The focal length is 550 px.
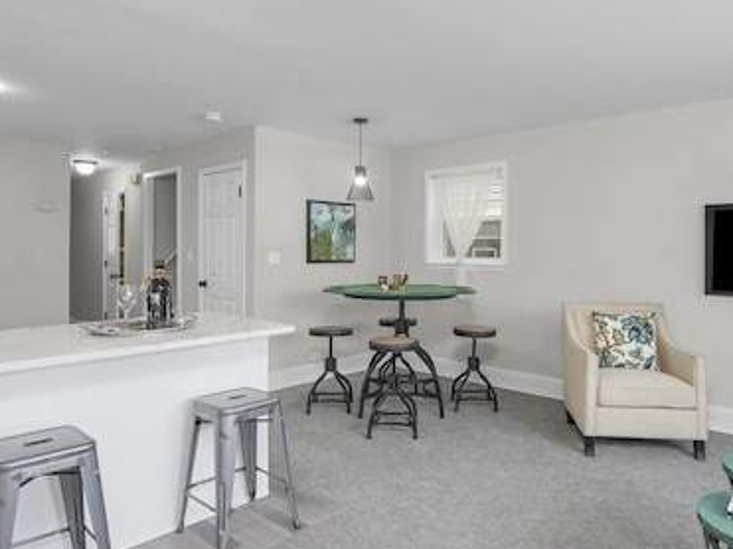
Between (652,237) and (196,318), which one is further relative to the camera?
(652,237)

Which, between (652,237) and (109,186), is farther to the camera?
(109,186)

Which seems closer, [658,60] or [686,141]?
[658,60]

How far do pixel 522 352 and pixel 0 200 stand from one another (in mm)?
5325

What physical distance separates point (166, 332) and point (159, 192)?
4725mm

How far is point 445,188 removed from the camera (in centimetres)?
563

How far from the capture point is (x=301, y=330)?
5417 mm

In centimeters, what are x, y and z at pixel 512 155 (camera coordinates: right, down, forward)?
(139, -113, 501)

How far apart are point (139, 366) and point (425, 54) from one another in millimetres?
2164

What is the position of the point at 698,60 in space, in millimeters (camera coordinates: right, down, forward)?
(1935, -1248, 2940)

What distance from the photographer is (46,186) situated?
613 cm

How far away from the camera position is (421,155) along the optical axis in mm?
5783

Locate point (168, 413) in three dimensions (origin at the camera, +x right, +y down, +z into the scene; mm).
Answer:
(-884, 627, 2677)

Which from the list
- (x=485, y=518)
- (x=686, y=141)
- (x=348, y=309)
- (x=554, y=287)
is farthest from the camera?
(x=348, y=309)

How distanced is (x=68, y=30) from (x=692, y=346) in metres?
4.45

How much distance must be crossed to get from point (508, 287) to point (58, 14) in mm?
3928

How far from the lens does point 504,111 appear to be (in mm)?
4237

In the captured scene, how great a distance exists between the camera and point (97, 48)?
3.14m

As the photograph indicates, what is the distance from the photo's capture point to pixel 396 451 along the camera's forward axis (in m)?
3.65

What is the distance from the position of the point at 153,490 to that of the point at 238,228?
9.79 feet

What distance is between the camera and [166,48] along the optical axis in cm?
311

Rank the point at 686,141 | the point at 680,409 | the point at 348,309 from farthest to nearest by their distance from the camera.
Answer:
the point at 348,309 → the point at 686,141 → the point at 680,409

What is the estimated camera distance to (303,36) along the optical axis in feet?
9.35
